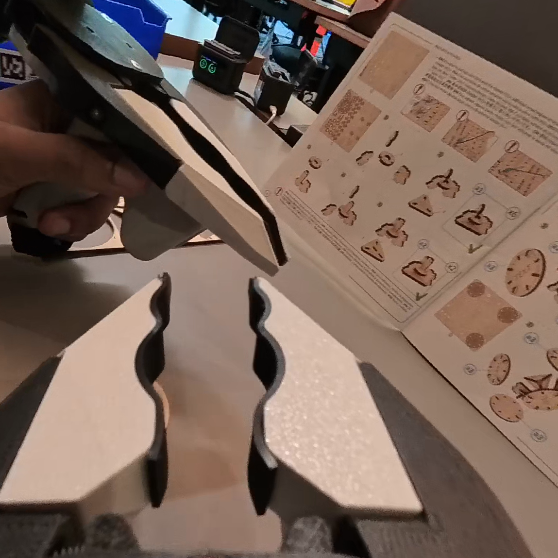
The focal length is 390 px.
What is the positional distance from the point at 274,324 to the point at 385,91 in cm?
29.0

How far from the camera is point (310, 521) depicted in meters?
0.059

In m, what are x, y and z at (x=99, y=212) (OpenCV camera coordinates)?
(-0.100, -0.036, 0.205)

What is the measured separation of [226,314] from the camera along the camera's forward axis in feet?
0.854

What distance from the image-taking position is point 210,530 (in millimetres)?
154

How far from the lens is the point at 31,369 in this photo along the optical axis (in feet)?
0.561

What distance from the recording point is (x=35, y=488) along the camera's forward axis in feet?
0.183

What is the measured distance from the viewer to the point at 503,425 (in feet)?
0.927

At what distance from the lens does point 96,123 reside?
148 mm

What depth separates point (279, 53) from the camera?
2.940 m

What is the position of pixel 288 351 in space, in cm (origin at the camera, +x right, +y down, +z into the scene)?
(0.1, 1.8, 9.7)

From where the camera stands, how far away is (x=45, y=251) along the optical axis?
0.219 m

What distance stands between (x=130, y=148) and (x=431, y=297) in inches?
9.68

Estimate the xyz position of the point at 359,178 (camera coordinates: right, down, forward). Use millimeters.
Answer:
(60, -80, 345)

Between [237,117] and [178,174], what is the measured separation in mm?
480

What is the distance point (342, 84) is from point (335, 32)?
2031 millimetres
